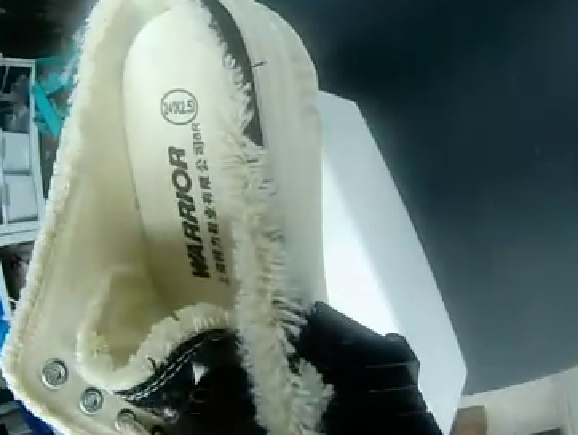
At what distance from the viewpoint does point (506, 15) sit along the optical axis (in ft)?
0.866

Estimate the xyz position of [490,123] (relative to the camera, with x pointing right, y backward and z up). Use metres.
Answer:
(0.215, -0.303, 0.096)

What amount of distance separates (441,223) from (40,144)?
2.193 meters

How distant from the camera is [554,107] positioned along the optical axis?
25.7 centimetres

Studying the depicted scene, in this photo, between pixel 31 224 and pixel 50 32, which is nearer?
pixel 31 224

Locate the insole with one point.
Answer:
(186,205)

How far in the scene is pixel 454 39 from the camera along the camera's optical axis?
306 mm

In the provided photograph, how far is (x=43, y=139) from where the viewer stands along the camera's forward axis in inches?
64.21

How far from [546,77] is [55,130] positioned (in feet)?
6.069

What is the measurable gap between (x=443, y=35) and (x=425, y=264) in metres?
0.263

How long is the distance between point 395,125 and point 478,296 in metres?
0.222

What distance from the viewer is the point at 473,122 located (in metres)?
0.313

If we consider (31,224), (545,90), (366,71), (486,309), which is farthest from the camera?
(31,224)

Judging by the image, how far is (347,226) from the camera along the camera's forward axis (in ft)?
0.884

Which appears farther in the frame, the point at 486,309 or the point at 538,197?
the point at 486,309

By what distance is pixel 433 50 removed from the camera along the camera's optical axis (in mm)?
323

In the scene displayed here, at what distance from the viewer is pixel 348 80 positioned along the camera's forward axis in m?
0.390

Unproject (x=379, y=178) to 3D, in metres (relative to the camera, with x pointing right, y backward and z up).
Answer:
(0.096, -0.347, 0.041)
